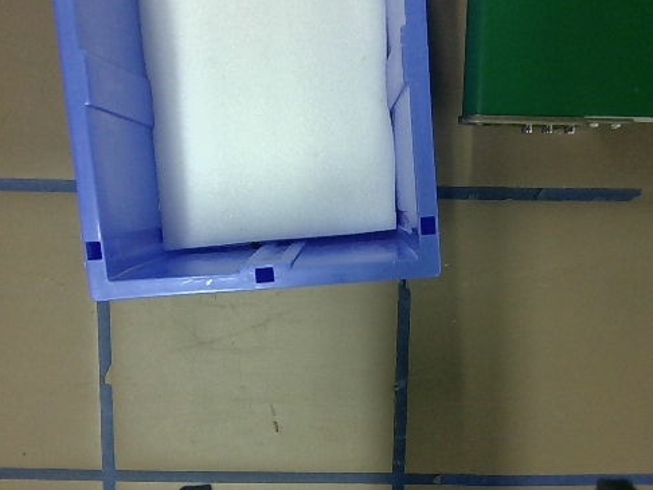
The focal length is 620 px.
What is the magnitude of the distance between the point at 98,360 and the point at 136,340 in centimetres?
3.6

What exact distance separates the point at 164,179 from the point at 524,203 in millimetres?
273

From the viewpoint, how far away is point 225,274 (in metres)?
0.360

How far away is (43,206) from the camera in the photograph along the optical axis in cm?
49.8

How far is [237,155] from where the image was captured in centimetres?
44.8

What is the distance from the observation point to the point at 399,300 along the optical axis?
495 mm

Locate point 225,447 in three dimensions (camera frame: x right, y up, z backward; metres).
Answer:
(-0.085, -0.169, -0.515)

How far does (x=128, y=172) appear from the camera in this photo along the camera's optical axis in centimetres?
40.4

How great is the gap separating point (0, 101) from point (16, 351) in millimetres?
197

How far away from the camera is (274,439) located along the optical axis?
1.681 ft

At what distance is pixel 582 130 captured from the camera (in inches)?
18.69

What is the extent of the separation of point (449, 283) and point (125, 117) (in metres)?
0.266

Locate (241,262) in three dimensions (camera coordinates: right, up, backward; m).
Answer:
(-0.054, -0.011, -0.397)

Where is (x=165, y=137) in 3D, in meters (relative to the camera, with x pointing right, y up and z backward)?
(-0.113, 0.076, -0.449)

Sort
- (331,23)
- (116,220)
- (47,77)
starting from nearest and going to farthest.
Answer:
(116,220), (331,23), (47,77)

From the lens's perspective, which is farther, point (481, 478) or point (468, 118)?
point (481, 478)

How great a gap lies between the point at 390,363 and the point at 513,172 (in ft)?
0.592

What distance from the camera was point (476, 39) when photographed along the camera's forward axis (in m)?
0.407

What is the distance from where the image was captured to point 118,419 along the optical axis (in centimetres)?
51.6

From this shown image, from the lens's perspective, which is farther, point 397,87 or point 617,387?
point 617,387

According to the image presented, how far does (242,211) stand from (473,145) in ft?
0.603

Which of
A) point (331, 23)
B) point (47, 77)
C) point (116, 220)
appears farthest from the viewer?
point (47, 77)
